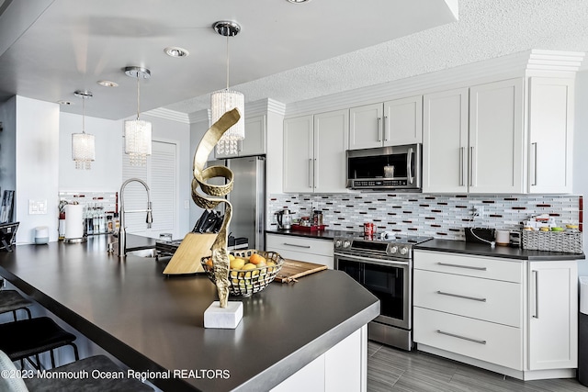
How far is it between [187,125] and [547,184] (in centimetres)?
435

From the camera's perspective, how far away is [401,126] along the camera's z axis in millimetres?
3336

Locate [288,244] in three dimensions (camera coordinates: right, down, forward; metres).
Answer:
(-0.06, 0.55, 3.85)

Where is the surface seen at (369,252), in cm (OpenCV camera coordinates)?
(71, 52, 319)

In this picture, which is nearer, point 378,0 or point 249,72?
point 378,0

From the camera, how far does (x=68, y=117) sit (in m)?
3.52

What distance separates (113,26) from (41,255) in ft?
5.25

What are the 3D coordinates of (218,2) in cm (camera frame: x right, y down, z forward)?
(-32, -82, 144)

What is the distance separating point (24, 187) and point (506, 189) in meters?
3.98

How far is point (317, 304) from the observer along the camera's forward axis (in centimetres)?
127

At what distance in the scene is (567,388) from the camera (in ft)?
7.97

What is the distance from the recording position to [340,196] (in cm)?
416

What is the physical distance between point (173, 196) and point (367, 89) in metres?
2.98

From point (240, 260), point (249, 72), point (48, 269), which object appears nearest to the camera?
point (240, 260)

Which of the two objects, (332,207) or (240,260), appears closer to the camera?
(240,260)

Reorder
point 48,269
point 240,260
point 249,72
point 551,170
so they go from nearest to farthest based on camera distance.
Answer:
point 240,260 < point 48,269 < point 249,72 < point 551,170

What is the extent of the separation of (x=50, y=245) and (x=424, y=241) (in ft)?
10.6

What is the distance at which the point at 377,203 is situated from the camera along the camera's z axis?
3.88m

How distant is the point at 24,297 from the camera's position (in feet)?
6.66

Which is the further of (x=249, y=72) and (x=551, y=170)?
(x=551, y=170)

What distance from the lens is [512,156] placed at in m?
2.77

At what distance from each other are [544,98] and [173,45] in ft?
9.06

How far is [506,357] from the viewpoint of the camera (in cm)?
255
